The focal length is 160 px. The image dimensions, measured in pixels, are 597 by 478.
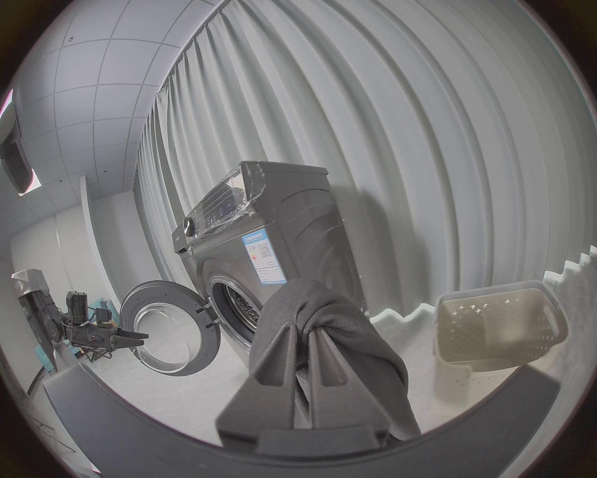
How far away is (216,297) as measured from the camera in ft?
1.873

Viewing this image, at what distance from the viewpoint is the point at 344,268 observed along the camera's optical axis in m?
0.515

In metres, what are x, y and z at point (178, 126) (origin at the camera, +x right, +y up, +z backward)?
(-1.157, 1.078, -1.142)

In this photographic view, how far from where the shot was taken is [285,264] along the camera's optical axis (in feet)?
0.975

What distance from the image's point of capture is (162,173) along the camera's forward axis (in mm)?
1283

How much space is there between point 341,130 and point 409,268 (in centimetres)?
73.0

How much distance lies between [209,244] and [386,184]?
698 mm

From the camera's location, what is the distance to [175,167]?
1.275 metres

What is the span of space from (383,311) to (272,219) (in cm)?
88.9

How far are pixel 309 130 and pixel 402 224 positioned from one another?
61.5 cm

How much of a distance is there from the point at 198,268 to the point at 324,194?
0.516 metres

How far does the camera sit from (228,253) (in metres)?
0.366

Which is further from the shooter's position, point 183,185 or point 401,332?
point 183,185

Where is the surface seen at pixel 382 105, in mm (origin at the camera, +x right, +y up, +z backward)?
(368, 580, -529)

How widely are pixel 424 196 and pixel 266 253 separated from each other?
0.688 meters

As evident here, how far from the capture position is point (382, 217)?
2.185 feet

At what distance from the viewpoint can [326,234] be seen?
460 mm

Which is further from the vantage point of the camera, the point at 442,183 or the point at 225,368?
the point at 225,368

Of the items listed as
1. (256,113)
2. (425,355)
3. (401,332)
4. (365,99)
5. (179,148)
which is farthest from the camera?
(179,148)

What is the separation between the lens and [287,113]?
2.400 feet

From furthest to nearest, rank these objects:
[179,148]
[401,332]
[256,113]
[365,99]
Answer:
[179,148]
[256,113]
[401,332]
[365,99]

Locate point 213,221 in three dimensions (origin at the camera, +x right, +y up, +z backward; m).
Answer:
(-0.194, 0.039, -0.344)

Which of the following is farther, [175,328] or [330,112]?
[330,112]
